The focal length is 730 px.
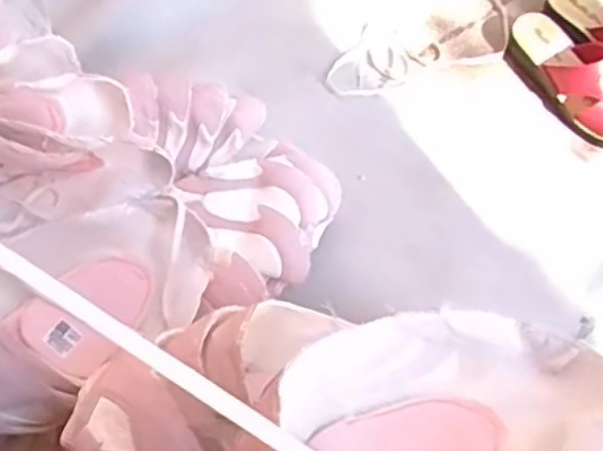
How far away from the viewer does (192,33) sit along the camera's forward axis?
3.088 ft

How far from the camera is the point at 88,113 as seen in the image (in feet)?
2.18

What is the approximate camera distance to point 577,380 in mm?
406

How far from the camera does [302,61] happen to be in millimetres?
946

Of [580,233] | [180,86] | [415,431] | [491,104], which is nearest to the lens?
[415,431]

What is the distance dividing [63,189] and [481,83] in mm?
541

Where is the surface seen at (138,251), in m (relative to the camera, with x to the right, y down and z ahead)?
(-0.144, 0.023, 0.650)

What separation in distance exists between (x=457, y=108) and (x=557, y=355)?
21.57 inches

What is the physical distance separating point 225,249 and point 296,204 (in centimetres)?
9.2

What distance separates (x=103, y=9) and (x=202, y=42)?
0.449 ft

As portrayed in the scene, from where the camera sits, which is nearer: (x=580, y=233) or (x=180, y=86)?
(x=180, y=86)

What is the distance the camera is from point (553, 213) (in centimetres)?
84.6

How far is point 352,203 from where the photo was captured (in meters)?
0.89

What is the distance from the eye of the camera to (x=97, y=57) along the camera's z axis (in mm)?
919

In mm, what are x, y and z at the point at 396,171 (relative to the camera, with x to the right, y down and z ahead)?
(116, -66, 889)

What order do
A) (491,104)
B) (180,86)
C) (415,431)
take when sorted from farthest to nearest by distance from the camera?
(491,104) → (180,86) → (415,431)

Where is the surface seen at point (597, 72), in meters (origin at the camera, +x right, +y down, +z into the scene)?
(0.351, -0.181, 0.861)

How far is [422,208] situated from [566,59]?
27.1 cm

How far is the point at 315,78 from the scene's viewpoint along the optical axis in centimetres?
93.8

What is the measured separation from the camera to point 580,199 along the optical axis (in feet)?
2.87

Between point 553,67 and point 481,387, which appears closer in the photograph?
point 481,387

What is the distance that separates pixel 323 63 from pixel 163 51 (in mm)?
204

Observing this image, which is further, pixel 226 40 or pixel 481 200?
pixel 226 40
